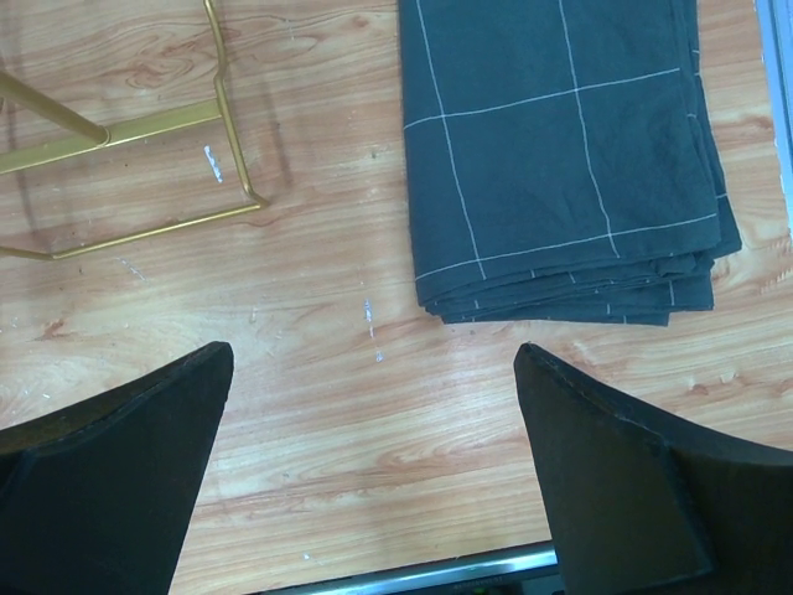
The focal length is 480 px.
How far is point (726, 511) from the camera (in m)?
0.058
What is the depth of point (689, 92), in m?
0.294
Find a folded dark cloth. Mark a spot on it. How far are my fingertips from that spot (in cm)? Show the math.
Where the fingertips would meet: pixel (372, 358), depth: about 14.9 cm
Folded dark cloth: pixel (558, 161), depth: about 30.1 cm
Ahead = object depth - fingertip depth = 30.1 - 14.9 = 15.2 cm
Right of the fingertips: about 11.0 cm
Down from the fingertips: about -10.3 cm
Straight-line distance = sqrt(ahead^2 + right^2 + down^2) = sqrt(15.2^2 + 11.0^2 + (-10.3)^2) = 21.4 cm
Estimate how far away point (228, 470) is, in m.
0.329
